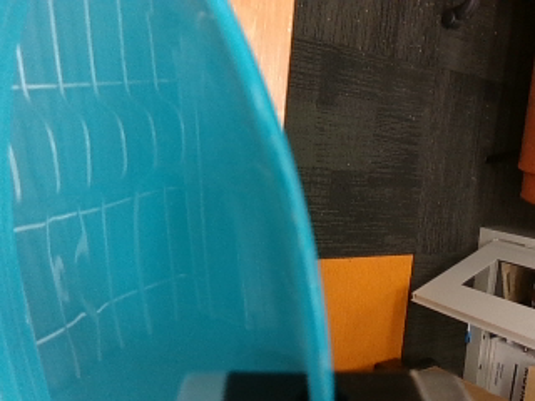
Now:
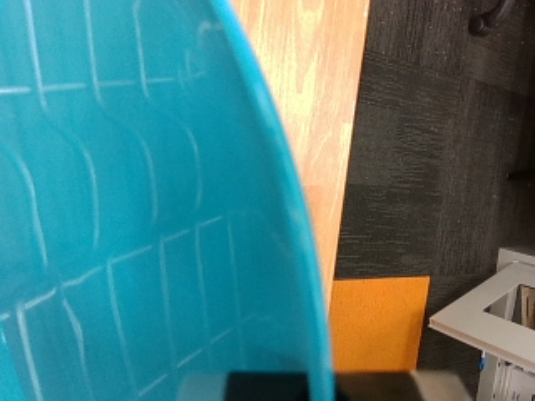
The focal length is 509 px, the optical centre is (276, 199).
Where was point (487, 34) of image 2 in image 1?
[459, 26]
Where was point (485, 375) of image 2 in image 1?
[471, 347]
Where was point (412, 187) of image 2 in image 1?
[392, 172]
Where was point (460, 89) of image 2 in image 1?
[435, 79]
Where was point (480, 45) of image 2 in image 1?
[454, 37]
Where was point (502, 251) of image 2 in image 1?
[483, 230]
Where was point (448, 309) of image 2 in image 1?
[431, 284]
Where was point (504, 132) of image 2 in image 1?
[480, 118]
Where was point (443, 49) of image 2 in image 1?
[418, 42]
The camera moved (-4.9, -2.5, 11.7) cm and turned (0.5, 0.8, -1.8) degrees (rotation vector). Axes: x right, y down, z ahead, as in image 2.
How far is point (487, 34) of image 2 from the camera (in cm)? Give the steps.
Match in image 1: (459, 26)
Lens distortion: small
Without the rotation = (459, 26) rotated by (-0.5, -0.8, 1.8) degrees = (456, 37)
Disparity in x = 456 - 487 = -31 px
Pixels from centre = 456 - 276 = 180 px
Depth = (focal length * move right - pixels from centre * move ahead) / disparity = (509 * (-4.9) - 180 * 11.7) / (-31) = (-2494.1 - 2106) / (-31) = -4600.1 / (-31) = 148.4 cm
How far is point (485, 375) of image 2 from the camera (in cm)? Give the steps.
Match in image 1: (471, 347)
Lens distortion: small
Without the rotation = (471, 347) rotated by (-0.5, -0.8, 1.8) degrees = (459, 357)
Disparity in x = 459 - 485 = -26 px
Pixels from centre = 459 - 276 = 183 px
Depth = (focal length * move right - pixels from centre * move ahead) / disparity = (509 * (-4.9) - 183 * 11.7) / (-26) = (-2494.1 - 2141.1) / (-26) = -4635.2 / (-26) = 178.3 cm
